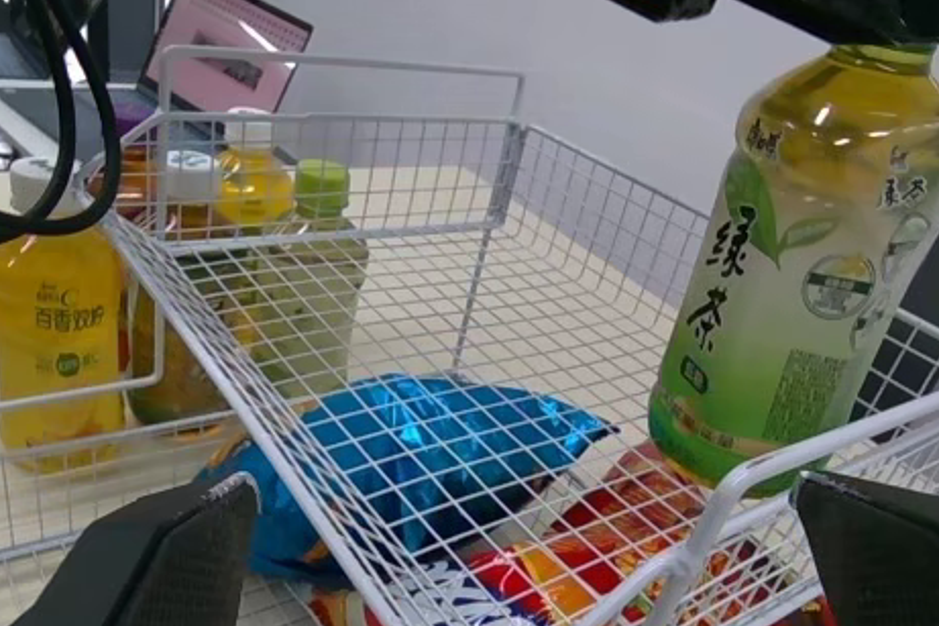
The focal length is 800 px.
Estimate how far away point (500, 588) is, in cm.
26.7
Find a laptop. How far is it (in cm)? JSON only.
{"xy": [210, 13], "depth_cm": 117.8}
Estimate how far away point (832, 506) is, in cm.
9.7
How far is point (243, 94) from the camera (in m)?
1.136
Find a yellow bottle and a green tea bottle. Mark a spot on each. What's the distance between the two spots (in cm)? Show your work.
Yellow bottle: pixel (51, 288), depth ≈ 34.2 cm
Green tea bottle: pixel (844, 164), depth ≈ 18.9 cm
Gap across the image ≈ 26.9 cm
Depth gap = 34.2 − 18.9 = 15.3 cm
Distance = √(gap across the image² + depth gap²) = √(26.9² + 15.3²) = 30.9 cm
